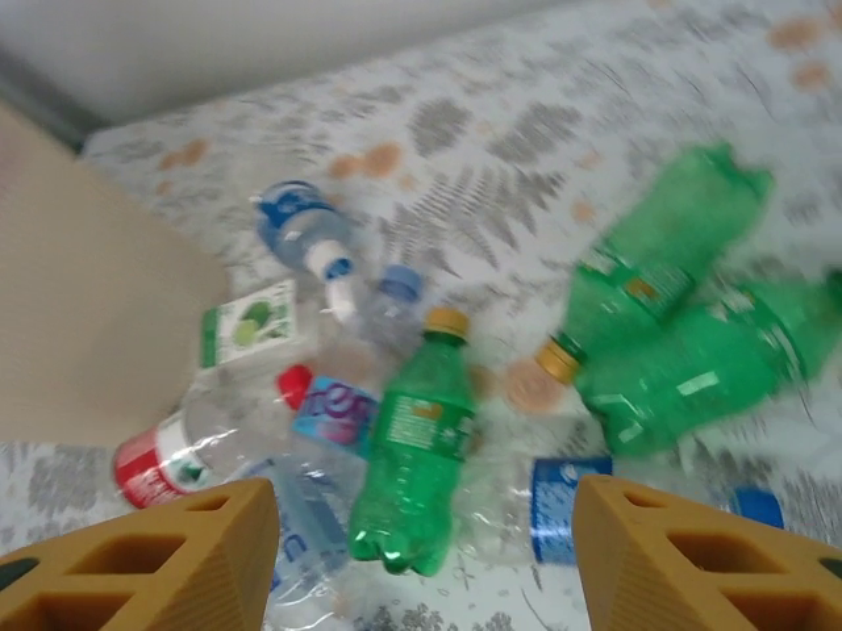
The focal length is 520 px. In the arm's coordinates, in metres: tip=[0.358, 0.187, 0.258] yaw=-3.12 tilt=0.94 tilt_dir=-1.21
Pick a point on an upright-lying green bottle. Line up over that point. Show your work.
Upright-lying green bottle: pixel (415, 448)
Where the gripper would land: (603, 526)
Error right in the picture ≈ -0.091 m
Error up in the picture ≈ 0.042 m
Picture right, in the arm's axes = (cos(yaw), sin(yaw)) = (cos(-3.12), sin(-3.12)) = (-1.000, -0.022)
Picture up, in the arm's axes = (-sin(yaw), cos(yaw)) = (0.022, -1.000)
Move = error right × picture right + error up × picture up = -0.091 × (-1.000, -0.022) + 0.042 × (0.022, -1.000) = (0.092, -0.040) m
Goal = tip + move = (0.358, 0.187) + (0.092, -0.040) = (0.450, 0.147) m
Length of the move = √(0.092² + (-0.040)²) = 0.100 m
Lined up before the move (within 0.02 m)? 0.100 ≥ 0.02, so no
